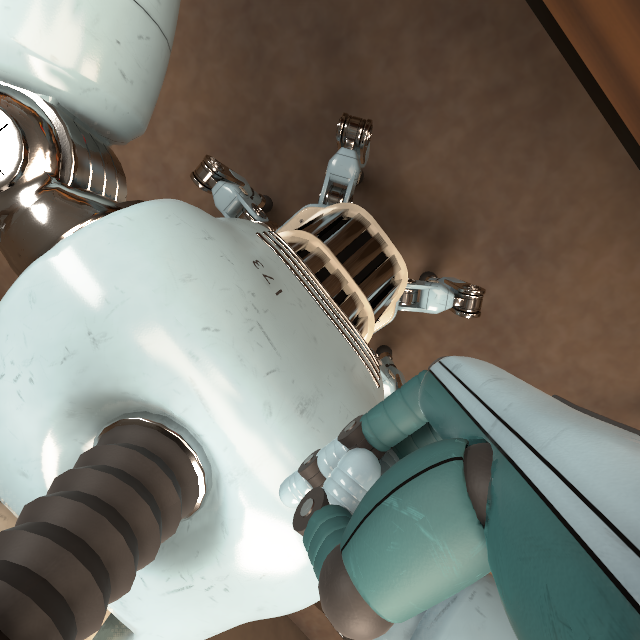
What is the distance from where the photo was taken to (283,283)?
1.005 feet

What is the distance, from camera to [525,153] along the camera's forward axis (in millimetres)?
875

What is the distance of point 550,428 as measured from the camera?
0.217 feet

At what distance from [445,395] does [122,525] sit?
163 mm

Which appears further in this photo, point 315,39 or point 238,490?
point 315,39

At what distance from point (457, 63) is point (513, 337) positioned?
0.689 meters

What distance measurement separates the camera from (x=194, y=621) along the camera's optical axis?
0.245 metres

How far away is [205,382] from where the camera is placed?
0.206 m

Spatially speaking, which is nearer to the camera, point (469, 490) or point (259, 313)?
point (469, 490)

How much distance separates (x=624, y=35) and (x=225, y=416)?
0.301 metres

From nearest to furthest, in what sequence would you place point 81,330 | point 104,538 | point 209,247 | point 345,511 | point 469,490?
point 469,490
point 345,511
point 104,538
point 81,330
point 209,247

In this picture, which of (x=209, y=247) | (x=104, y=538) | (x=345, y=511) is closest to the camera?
(x=345, y=511)

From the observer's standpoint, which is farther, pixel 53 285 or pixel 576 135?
pixel 576 135

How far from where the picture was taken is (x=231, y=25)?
0.916m

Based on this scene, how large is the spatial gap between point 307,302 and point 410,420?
0.216 meters

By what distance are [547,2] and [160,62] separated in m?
0.264

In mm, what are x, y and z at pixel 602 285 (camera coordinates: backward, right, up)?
(-924, 708, 86)

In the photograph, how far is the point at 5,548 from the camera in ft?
0.483

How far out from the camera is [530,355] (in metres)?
1.007

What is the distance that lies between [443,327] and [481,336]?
104 mm

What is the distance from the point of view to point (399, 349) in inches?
42.24

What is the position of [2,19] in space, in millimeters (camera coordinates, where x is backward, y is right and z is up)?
(-209, -180, 170)

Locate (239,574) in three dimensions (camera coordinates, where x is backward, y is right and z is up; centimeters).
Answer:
(-22.1, -4.8, -15.3)
